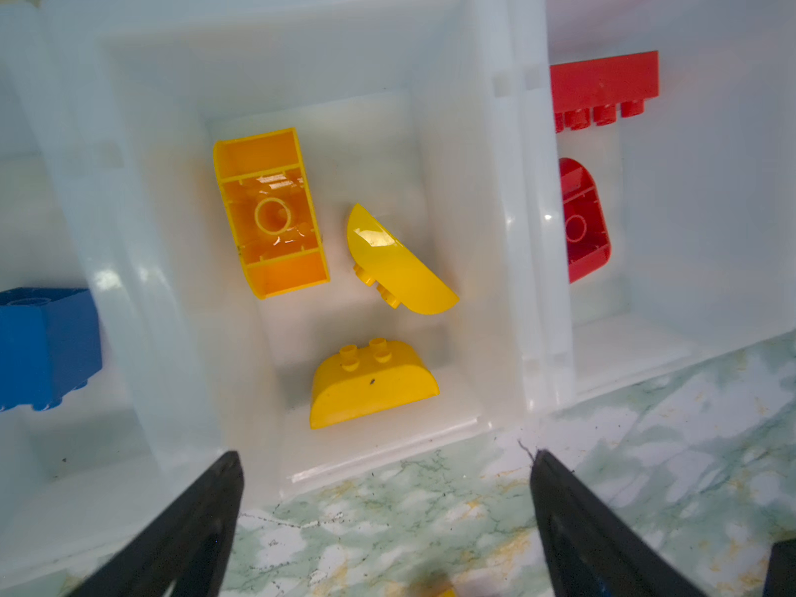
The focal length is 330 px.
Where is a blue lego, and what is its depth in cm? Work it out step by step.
Position in the image: (24, 334)
Edges: (17, 288), (36, 409)
Apparent size = sqrt((36 - 17)^2 + (409 - 288)^2) = 122 px
True size ≈ 5.2 cm
Distance from the camera = focal length * true size / apparent size = 330 * 5.2 / 122 = 14.1 cm
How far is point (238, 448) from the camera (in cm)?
11.2
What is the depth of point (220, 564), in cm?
8.5
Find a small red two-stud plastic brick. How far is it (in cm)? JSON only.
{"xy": [594, 85], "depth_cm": 15.2}
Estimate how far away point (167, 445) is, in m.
0.100
